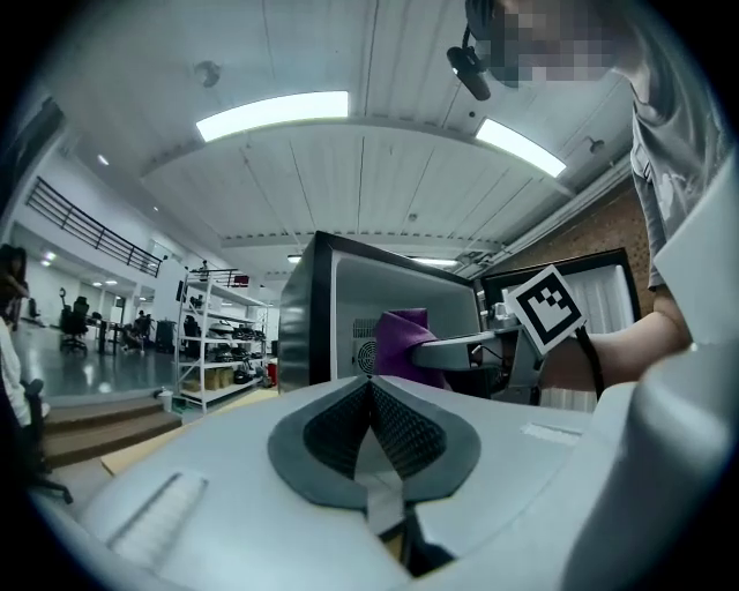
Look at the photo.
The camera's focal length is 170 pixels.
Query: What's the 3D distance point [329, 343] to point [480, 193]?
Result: 277 cm
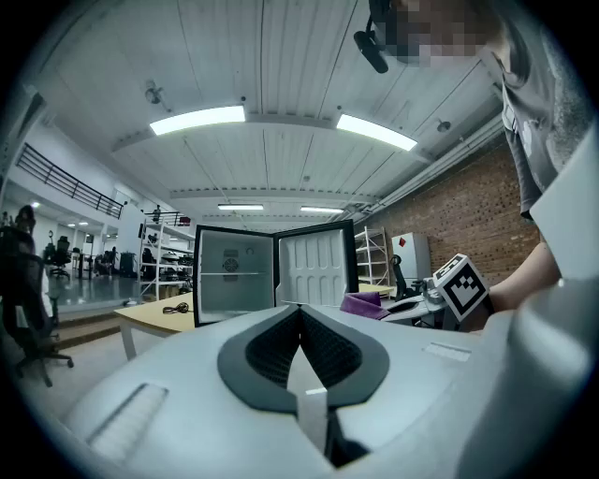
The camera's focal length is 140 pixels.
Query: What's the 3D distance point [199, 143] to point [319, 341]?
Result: 272 cm
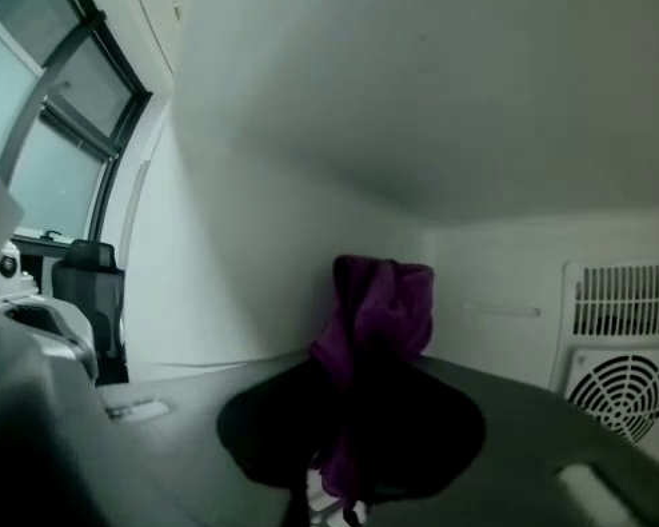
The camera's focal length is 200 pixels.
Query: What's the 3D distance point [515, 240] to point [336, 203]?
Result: 14 cm
